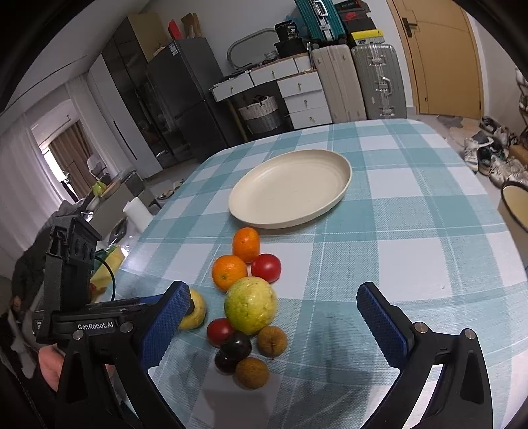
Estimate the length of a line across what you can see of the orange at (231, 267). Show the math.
Real size ≈ 4.4 cm
Endpoints: (213, 281), (242, 260)
Size in pixels = √((242 − 213)² + (281 − 260)²) = 36 px
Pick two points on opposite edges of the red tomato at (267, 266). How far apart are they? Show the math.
Real size ≈ 3.4 cm
Endpoints: (253, 261), (280, 272)
Size in pixels = √((280 − 253)² + (272 − 261)²) = 29 px
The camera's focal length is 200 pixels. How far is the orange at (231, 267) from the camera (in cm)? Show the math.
Depth = focal length × real size / size in pixels = 200 × 4.4 / 36 = 24.4 cm
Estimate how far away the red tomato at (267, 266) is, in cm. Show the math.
Depth = focal length × real size / size in pixels = 200 × 3.4 / 29 = 23.4 cm
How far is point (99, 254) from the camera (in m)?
0.542
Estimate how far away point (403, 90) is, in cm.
123.8
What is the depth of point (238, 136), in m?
2.290
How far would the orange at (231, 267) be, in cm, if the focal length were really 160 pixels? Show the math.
Depth = focal length × real size / size in pixels = 160 × 4.4 / 36 = 19.6 cm
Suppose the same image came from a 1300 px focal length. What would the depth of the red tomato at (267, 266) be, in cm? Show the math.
Depth = focal length × real size / size in pixels = 1300 × 3.4 / 29 = 152.4 cm
